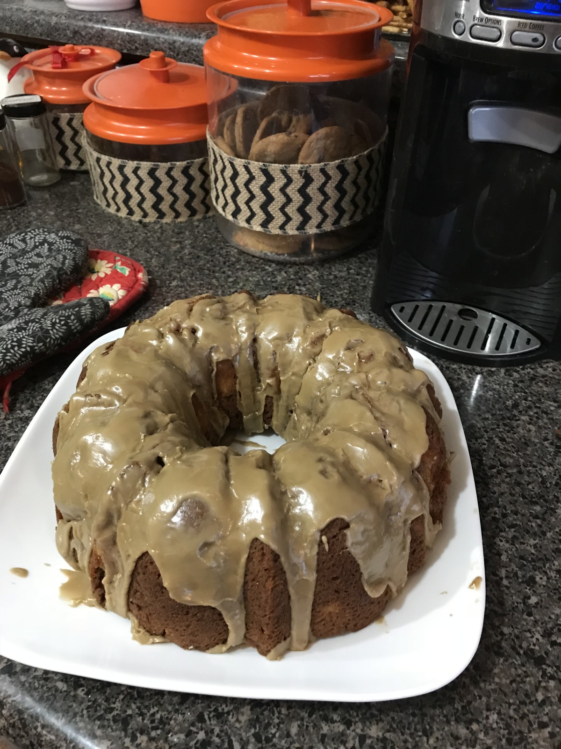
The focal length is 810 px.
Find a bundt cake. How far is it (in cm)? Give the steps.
Location: (256, 502)
Edges: (55, 496), (444, 448)
Size in pixels = sqrt((444 - 55)^2 + (496 - 448)^2) = 392 px
Actual size ≈ 24.3 cm
Depth = focal length * actual size / size in pixels = 810 * 24.3 / 392 = 50.2 cm
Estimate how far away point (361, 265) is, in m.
0.777
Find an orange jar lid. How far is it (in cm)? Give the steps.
Location: (148, 103)
Edges: (87, 107), (205, 98)
Size in pixels = sqrt((205 - 87)^2 + (107 - 98)^2) = 118 px
Actual size ≈ 11.4 cm
Depth = focal length * actual size / size in pixels = 810 * 11.4 / 118 = 78.3 cm
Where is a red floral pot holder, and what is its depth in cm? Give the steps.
Location: (109, 282)
Edges: (51, 299), (145, 273)
Size in pixels = sqrt((145 - 51)^2 + (299 - 273)^2) = 98 px
Actual size ≈ 8.9 cm
Depth = focal length * actual size / size in pixels = 810 * 8.9 / 98 = 73.6 cm
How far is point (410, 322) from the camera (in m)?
0.679
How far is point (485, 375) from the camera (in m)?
0.659
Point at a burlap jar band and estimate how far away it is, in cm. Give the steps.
Location: (295, 192)
Edges: (212, 193), (379, 190)
Size in pixels = sqrt((379 - 212)^2 + (193 - 190)^2) = 167 px
Actual size ≈ 14.9 cm
Depth = focal length * actual size / size in pixels = 810 * 14.9 / 167 = 72.3 cm
